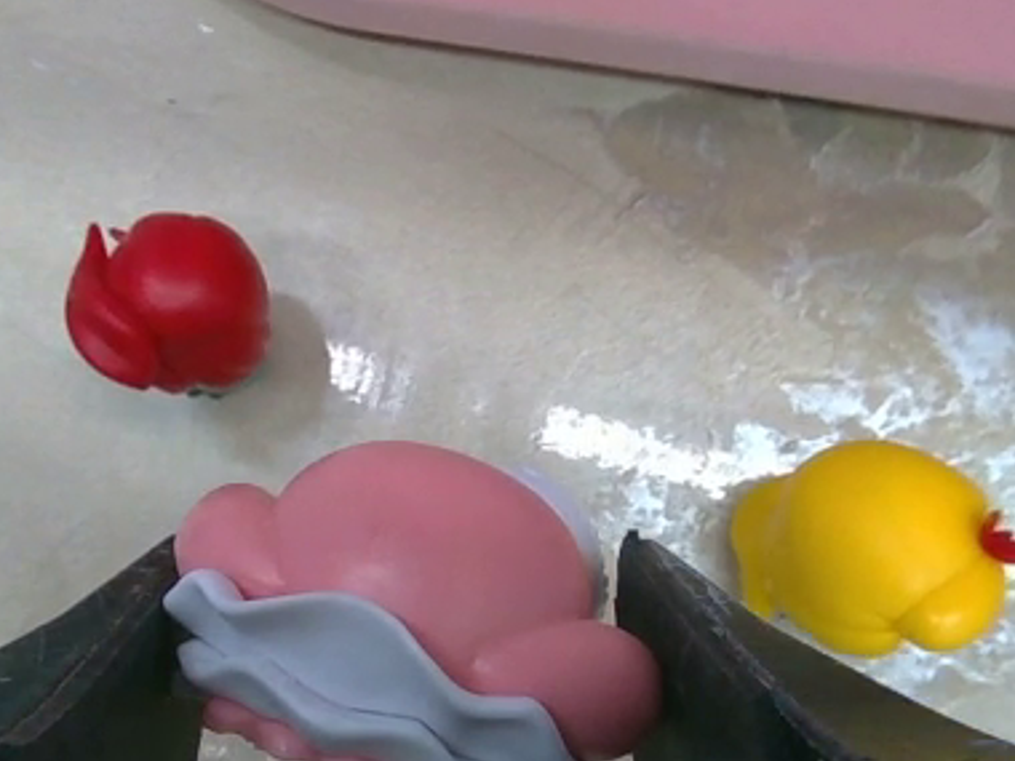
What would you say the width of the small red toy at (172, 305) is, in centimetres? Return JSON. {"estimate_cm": 3.6}
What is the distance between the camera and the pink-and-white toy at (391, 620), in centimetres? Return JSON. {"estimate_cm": 11.2}
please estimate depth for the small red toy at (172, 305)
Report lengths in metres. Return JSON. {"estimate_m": 0.187}
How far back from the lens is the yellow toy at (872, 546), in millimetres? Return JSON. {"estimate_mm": 165}
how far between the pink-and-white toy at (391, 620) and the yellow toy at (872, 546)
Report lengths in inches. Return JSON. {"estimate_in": 3.6}
